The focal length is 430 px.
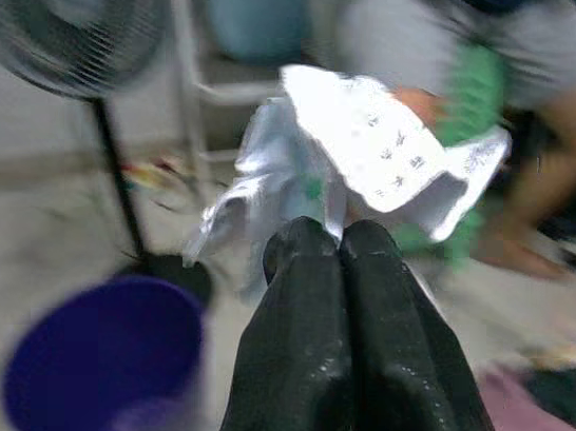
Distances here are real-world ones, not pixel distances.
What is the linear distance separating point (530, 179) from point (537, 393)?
2.172 feet

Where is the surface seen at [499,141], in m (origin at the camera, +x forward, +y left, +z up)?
(0.126, -0.063, 0.022)

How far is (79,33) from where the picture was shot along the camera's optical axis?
616mm

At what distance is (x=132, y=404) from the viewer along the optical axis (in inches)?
33.22

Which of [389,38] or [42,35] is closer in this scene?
[42,35]

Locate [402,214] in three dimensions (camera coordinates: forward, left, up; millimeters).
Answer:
(113, -30, 0)

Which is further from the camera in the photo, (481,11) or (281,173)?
(481,11)

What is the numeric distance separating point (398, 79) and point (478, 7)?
0.967 ft

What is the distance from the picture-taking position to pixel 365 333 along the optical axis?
6.2 cm

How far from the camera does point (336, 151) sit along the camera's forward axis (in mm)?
111

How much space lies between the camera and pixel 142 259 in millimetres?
969

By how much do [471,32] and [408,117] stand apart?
2.818 ft

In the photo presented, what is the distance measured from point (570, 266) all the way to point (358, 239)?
4.099ft

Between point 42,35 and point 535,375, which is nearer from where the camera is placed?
point 535,375

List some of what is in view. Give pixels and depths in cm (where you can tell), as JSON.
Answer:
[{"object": "round purple plastic bucket", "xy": [99, 359]}, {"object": "crumpled white printed wrapper", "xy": [359, 155], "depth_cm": 11.1}]

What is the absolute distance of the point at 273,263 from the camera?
3.85 inches

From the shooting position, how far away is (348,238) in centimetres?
10.0

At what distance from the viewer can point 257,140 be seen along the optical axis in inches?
5.08
